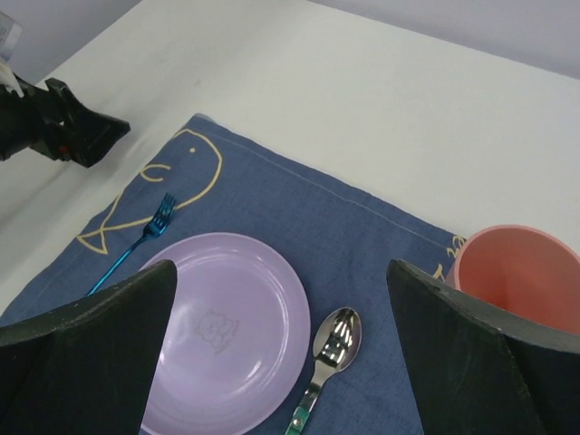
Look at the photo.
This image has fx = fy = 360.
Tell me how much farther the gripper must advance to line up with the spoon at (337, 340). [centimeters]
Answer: 4.2
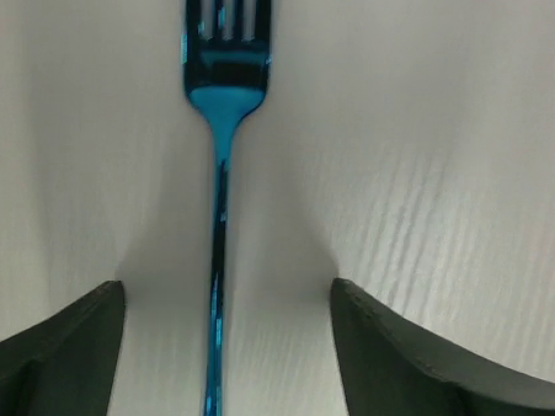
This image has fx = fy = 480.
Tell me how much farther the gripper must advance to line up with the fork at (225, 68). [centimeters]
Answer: 3.4
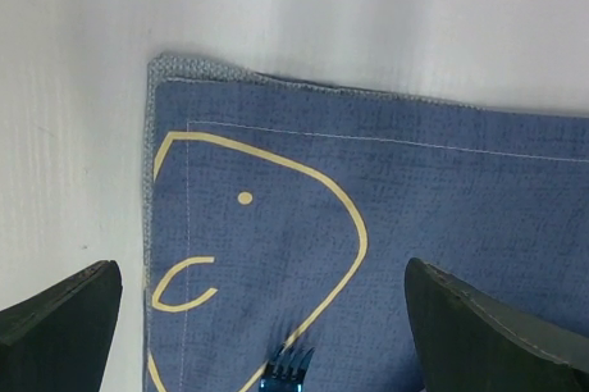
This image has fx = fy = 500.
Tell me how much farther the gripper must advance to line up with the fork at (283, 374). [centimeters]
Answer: 2.6
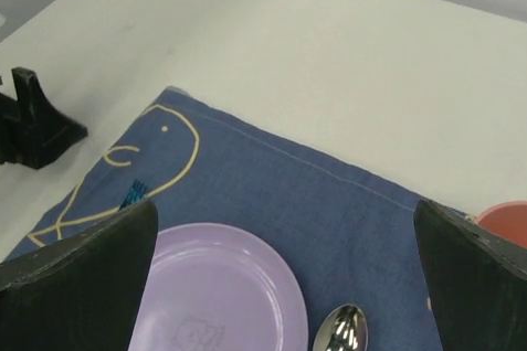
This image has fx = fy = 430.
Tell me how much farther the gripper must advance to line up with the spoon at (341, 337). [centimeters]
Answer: 2.6
